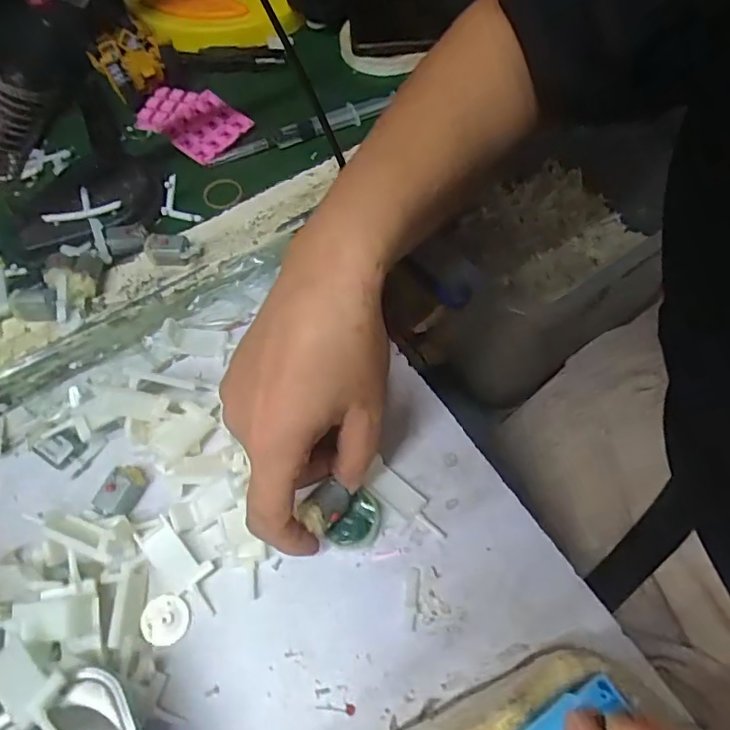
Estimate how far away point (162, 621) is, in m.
0.28
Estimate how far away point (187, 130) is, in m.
0.45
